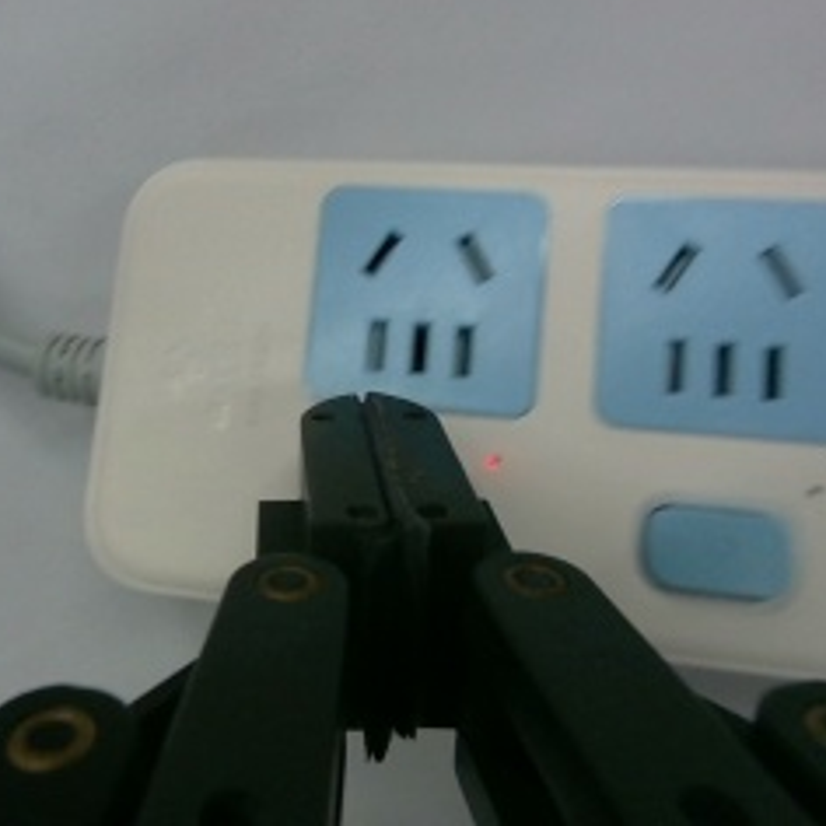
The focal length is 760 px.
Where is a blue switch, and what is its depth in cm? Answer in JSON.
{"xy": [715, 551], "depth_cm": 10.1}
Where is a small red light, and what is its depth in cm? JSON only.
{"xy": [495, 463], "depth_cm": 10.9}
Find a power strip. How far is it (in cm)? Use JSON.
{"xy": [680, 250], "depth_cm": 10.8}
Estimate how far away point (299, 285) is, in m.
0.118
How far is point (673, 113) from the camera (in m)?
0.142
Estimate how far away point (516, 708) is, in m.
0.063
